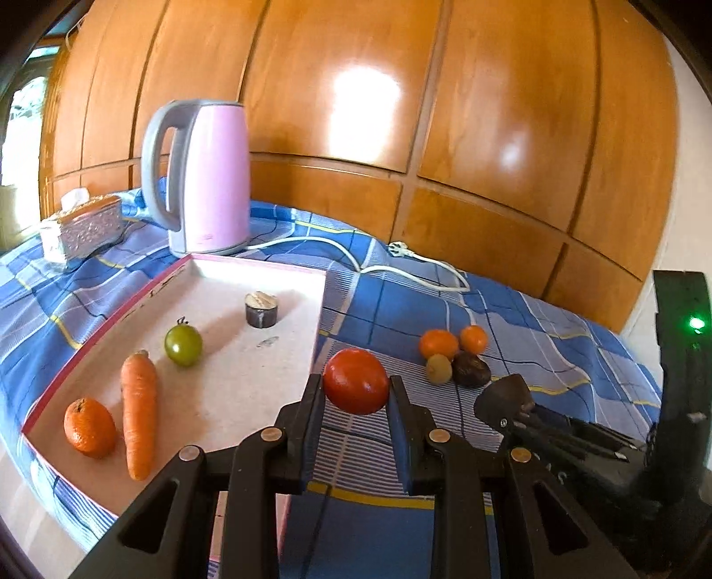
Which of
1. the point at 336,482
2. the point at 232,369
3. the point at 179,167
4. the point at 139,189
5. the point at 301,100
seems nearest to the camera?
the point at 336,482

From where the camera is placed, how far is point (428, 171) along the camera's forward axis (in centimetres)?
47.1

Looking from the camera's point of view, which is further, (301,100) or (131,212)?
(131,212)

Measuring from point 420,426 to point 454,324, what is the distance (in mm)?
289

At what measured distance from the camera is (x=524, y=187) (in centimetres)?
44.5

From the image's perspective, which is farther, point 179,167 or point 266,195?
point 266,195

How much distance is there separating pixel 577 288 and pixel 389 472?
2.195 ft

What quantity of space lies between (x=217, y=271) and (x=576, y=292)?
0.768 metres

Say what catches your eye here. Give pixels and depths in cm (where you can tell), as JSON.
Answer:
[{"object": "red tomato", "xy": [355, 381], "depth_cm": 10.9}, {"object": "silver tissue box", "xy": [82, 225]}, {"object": "small dark brown cylinder", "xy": [261, 308], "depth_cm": 24.6}, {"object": "pink kettle", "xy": [200, 176], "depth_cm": 30.5}, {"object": "carrot", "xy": [139, 412], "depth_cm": 12.3}, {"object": "pink tray", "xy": [249, 383], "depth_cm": 19.7}]

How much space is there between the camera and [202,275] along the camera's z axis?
32.1cm

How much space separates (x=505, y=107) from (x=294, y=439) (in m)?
0.622

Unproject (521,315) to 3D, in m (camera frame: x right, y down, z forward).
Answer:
(0.303, 0.010, 0.428)

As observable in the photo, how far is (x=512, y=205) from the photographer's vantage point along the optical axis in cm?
46.9

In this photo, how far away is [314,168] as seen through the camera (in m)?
0.499

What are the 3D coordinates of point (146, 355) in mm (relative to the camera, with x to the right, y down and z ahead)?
(-159, 35, 163)

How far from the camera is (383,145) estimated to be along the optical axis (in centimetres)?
45.9

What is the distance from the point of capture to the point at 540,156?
403 mm

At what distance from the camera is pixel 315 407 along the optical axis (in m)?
0.094
